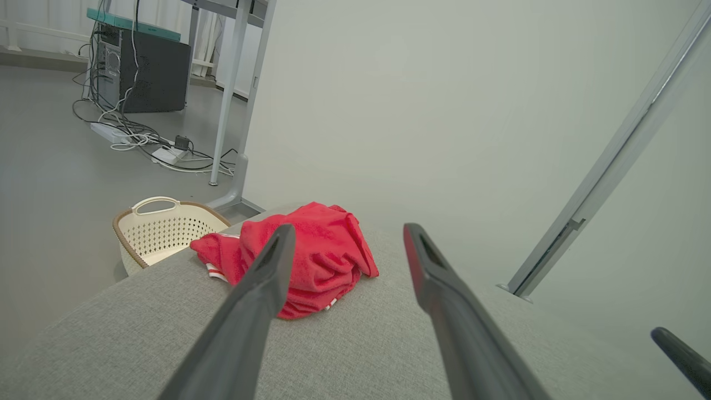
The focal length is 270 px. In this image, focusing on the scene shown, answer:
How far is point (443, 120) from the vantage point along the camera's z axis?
0.722 m

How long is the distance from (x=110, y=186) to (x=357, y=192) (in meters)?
0.850

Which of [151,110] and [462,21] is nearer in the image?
[462,21]

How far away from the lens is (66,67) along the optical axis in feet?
5.347

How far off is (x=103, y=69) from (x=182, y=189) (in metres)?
0.957

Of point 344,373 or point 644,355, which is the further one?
point 644,355

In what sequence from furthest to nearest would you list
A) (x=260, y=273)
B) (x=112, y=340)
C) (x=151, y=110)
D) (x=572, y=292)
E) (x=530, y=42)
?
1. (x=151, y=110)
2. (x=572, y=292)
3. (x=530, y=42)
4. (x=112, y=340)
5. (x=260, y=273)

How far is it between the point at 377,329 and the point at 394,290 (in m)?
0.075

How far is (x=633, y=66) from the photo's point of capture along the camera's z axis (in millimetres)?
563

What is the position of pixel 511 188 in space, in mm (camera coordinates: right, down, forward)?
(410, -65, 714)

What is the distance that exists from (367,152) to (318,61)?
300 millimetres

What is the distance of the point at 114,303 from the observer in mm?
234

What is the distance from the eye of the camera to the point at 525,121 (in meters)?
0.663

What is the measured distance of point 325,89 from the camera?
0.798 metres

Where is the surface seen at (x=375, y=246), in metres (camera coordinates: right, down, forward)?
(0.030, 0.055, 0.445)

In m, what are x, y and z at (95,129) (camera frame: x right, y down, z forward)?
(-1.171, -0.378, 1.158)

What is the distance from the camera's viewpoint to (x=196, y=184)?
1095 millimetres

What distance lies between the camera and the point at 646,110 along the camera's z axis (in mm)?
581

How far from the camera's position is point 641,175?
61.2 cm

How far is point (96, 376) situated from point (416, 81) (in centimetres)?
78.8

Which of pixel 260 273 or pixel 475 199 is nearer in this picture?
pixel 260 273

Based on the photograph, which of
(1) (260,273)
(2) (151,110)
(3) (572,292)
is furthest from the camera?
(2) (151,110)

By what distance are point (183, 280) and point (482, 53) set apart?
76.7 centimetres
